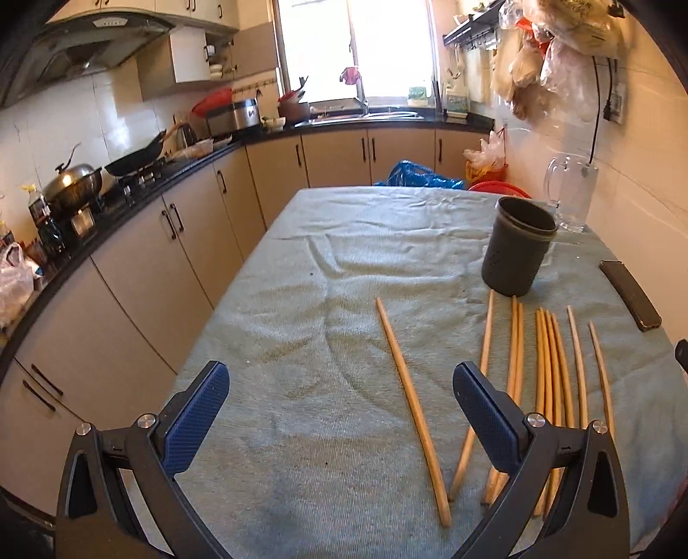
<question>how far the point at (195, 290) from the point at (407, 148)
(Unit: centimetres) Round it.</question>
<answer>About 128 centimetres, straight-line.</answer>
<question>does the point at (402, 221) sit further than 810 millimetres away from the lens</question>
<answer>no</answer>
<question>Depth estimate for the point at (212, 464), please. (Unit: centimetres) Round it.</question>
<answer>Somewhere near 16 centimetres.</answer>
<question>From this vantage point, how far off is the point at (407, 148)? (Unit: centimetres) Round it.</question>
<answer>The camera is 127 centimetres from the point at (407, 148).</answer>
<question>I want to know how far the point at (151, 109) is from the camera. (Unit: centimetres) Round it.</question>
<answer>I'd say 103 centimetres.</answer>
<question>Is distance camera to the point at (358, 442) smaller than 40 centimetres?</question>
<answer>yes</answer>
